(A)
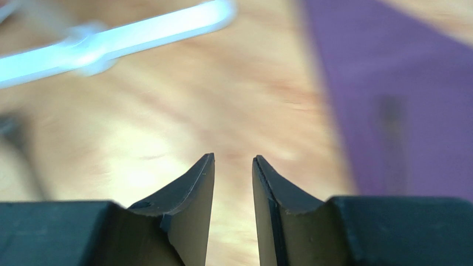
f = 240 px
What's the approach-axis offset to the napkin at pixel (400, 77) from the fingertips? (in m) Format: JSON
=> {"estimate_m": 0.179}
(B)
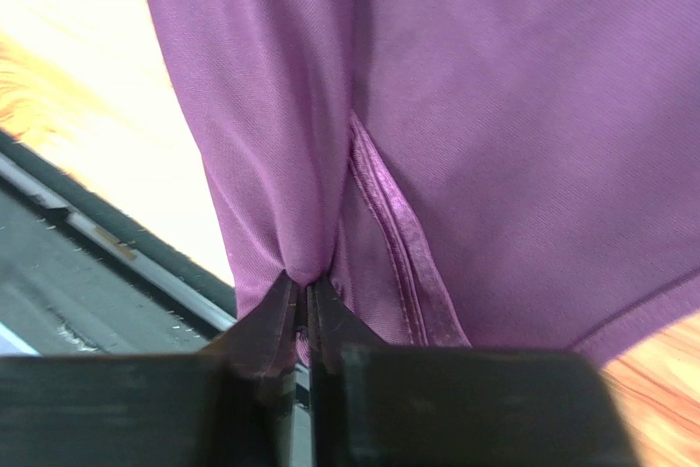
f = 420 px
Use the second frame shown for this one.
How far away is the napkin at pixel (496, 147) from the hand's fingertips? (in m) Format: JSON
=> {"estimate_m": 0.076}
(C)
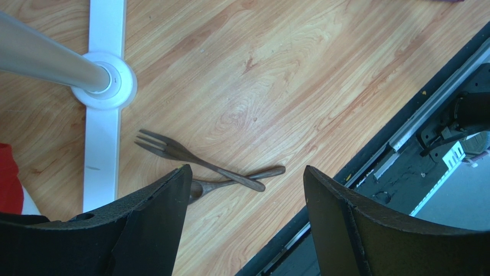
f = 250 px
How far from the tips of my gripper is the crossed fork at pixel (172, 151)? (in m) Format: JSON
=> {"estimate_m": 0.165}
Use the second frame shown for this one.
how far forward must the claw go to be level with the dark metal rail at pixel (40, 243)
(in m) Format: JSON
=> {"estimate_m": 0.061}
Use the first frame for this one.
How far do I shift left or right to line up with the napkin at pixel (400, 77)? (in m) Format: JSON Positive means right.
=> {"right_m": 0.226}
